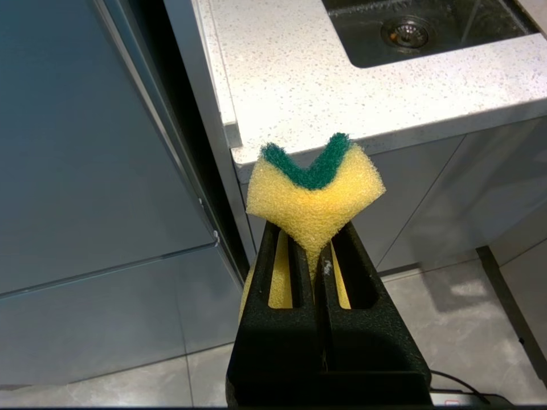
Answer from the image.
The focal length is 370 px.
[request] Can you measure the surface at 229,175 to the surface at 98,85? Tell me briefly.
[reply] Approximately 0.215 m.
[request] Tell me the distance between the camera and the surface at 28,375. Answer in a sentence.
[reply] That's 0.845 m.
[request] i need the depth for the surface at 531,176
Tell me briefly.
[reply] 0.650 m from the camera.
[request] From where this photo was taken, how far away is the surface at 27,103? Tell me briefly.
[reply] Depth: 0.237 m.
[request] Quick one: depth of the surface at 229,175? Answer in a sentence.
[reply] The surface at 229,175 sits about 0.440 m away.
[request] Where along the depth axis is the surface at 409,216, counting from the camera? Tell me briefly.
[reply] Roughly 0.683 m from the viewpoint.
[request] Of the two, the surface at 98,85 and the surface at 468,134, which one is farther back? Tell me briefly.
[reply] the surface at 468,134
